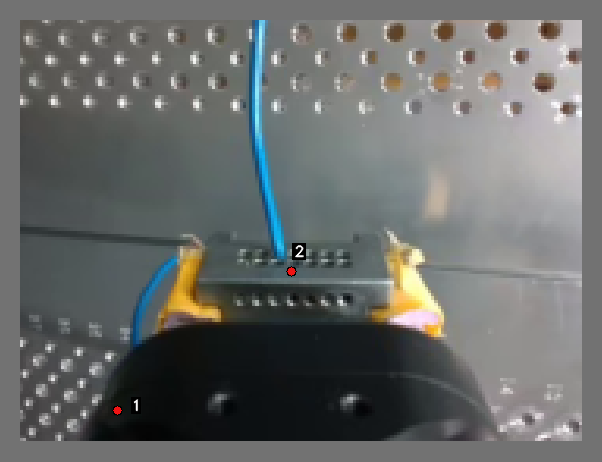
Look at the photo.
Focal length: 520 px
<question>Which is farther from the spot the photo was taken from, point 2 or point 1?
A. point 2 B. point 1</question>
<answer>A</answer>
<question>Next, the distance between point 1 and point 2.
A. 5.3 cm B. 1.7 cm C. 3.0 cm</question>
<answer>A</answer>
